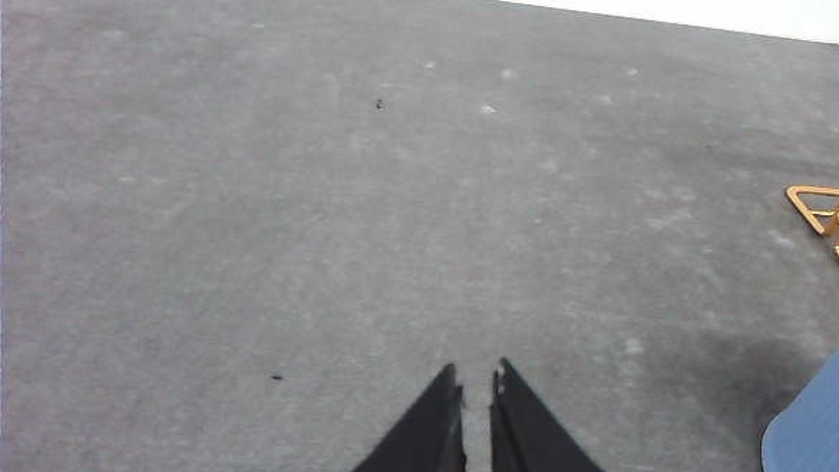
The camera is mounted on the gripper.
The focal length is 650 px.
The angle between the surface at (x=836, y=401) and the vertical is 4°.
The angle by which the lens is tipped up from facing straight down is 54°.
